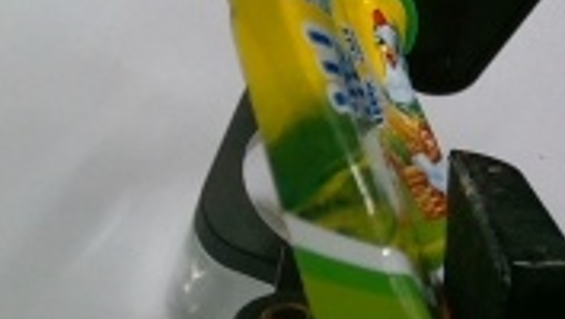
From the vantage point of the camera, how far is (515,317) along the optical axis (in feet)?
0.233

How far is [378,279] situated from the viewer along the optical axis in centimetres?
6.7

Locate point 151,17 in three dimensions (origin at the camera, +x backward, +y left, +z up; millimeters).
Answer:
(-355, 63, 70)

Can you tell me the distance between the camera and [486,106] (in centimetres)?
38.7

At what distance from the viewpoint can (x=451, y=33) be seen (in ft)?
0.741

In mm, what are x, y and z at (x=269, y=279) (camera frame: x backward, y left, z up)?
(-216, 3, -38)

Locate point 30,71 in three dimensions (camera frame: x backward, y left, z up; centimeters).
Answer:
(-31.9, 11.0, 3.8)

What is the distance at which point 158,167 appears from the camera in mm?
310

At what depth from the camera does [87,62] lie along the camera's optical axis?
13.00 inches

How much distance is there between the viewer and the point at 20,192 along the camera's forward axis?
28.7 cm

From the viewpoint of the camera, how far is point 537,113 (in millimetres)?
396

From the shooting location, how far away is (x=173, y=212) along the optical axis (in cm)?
30.0
